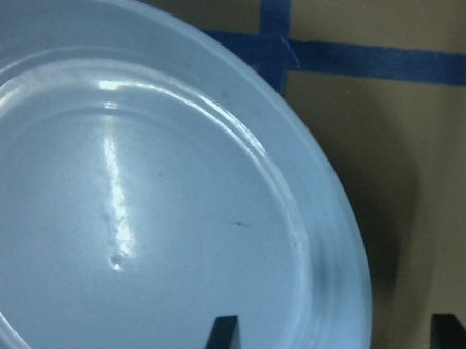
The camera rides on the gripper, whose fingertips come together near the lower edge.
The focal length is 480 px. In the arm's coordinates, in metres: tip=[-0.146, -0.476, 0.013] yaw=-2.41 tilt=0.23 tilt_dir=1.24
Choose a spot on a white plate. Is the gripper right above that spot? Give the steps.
White plate: pixel (152, 197)
Going straight down, the gripper lands at: (334, 335)
Gap right in the picture ~ -0.067 m
Gap up in the picture ~ 0.043 m
Picture right, in the arm's axes = (cos(yaw), sin(yaw)) = (cos(-2.41), sin(-2.41)) = (-0.744, -0.668)
Picture up, in the arm's axes = (-sin(yaw), cos(yaw)) = (0.668, -0.744)
Move = gap right * picture right + gap up * picture up = -0.067 * (-0.744, -0.668) + 0.043 * (0.668, -0.744) = (0.079, 0.013) m
Goal = tip + move = (-0.146, -0.476) + (0.079, 0.013) = (-0.067, -0.463) m
Length of the move = sqrt(0.079**2 + 0.013**2) = 0.080 m
Lined up (within 0.02 m)? 0.080 >= 0.02, so no
